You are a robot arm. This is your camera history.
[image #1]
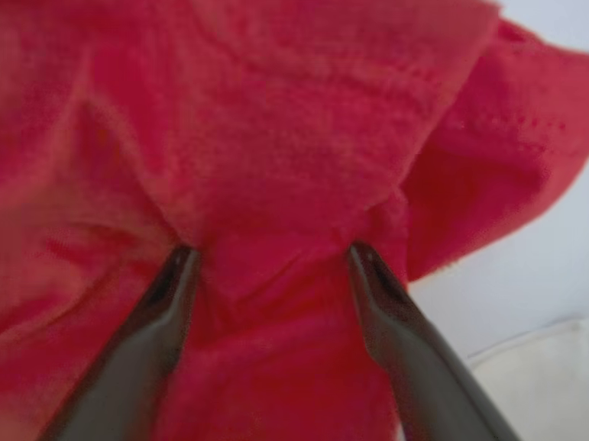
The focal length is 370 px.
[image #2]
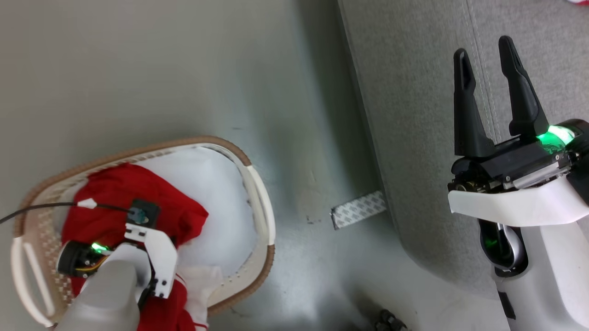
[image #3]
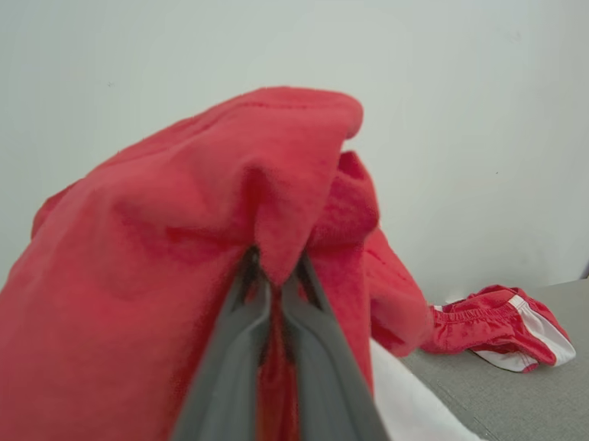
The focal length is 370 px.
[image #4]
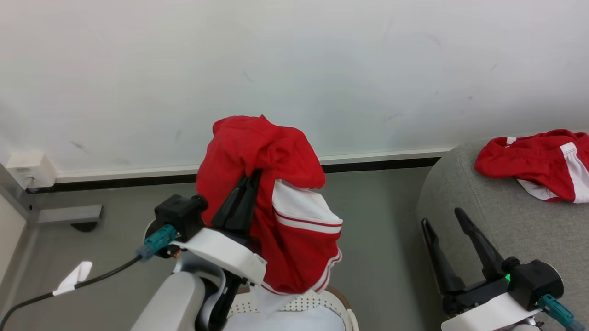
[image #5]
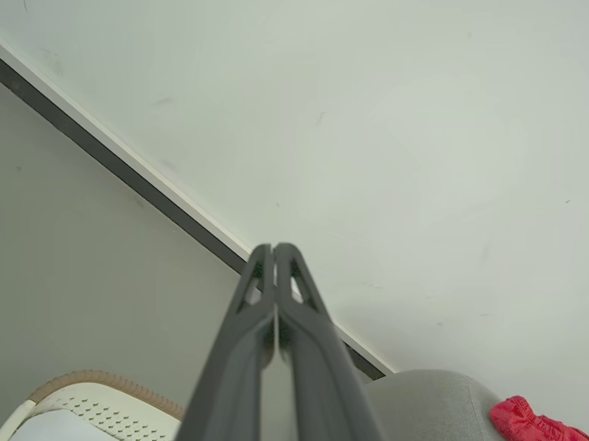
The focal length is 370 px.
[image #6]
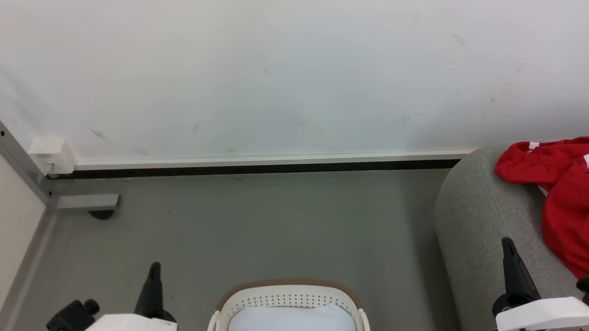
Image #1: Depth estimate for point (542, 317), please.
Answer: Roughly 25.7 centimeters
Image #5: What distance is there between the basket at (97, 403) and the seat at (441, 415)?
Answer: Roughly 48.8 centimeters
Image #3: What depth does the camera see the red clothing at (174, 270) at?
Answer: Roughly 9.5 centimeters
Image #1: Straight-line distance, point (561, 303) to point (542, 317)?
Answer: Roughly 1.8 centimeters
